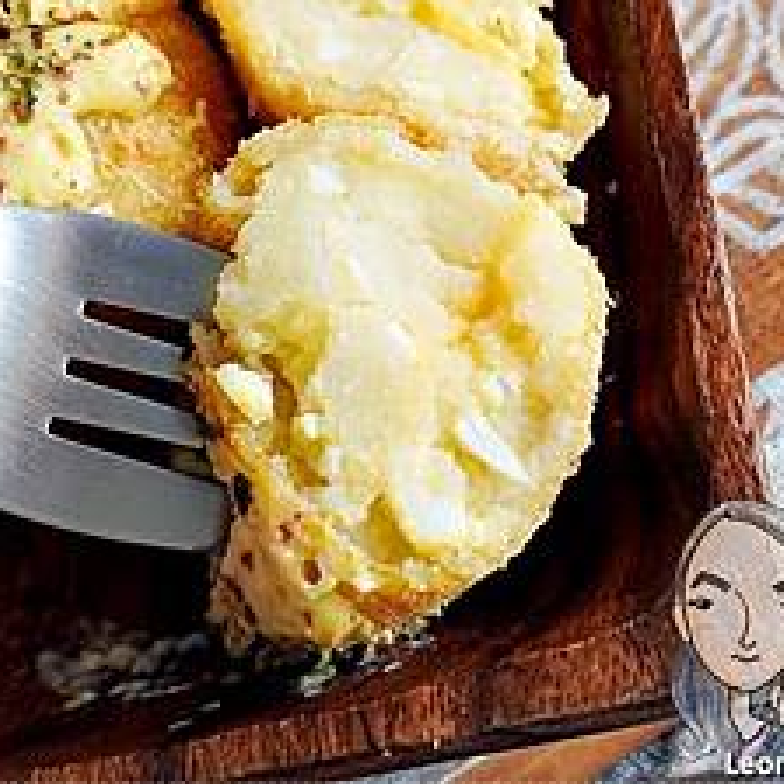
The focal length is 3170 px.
Estimate the golden fried crust at (386, 376)'s real width, not how big it looks in the image.
3.5 centimeters
Tell me how far into the scene the golden fried crust at (386, 376) sits, measured from the camera.
28.2 centimeters
